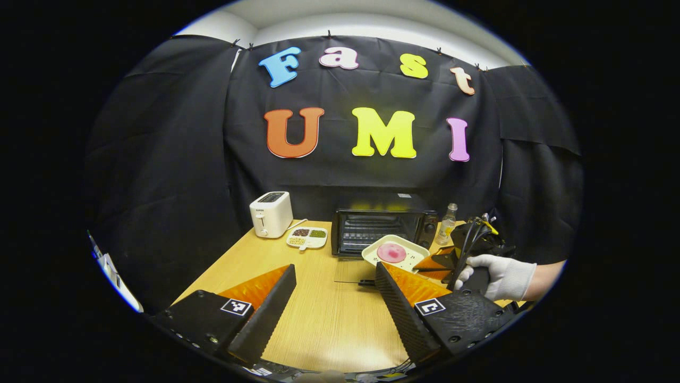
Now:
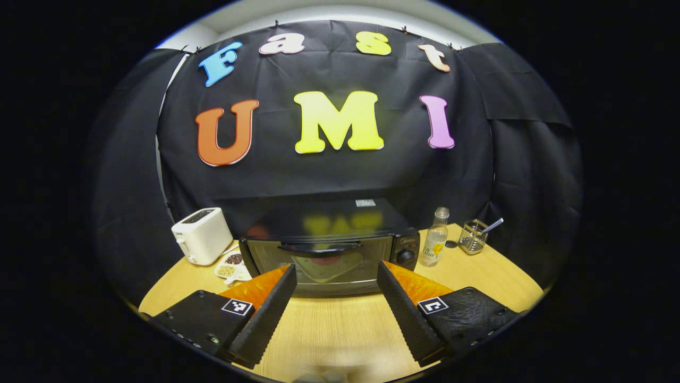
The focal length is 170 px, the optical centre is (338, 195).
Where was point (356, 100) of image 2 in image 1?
[398, 118]
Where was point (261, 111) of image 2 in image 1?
[325, 118]
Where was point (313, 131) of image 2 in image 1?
[366, 139]
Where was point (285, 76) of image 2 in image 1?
[344, 90]
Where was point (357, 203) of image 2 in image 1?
[399, 195]
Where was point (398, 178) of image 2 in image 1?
[424, 181]
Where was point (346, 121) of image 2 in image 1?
[390, 134]
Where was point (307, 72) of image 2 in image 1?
[362, 89]
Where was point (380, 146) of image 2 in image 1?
[413, 156]
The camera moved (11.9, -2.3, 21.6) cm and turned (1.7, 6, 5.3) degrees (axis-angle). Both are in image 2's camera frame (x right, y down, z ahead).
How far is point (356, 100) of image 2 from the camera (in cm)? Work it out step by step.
Match in image 1: (398, 118)
Lens distortion: too large to triangulate
Depth by eye ≈ 55.9 cm
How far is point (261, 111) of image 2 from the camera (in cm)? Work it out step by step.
Match in image 1: (325, 118)
Lens distortion: too large to triangulate
Depth by eye ≈ 52.7 cm
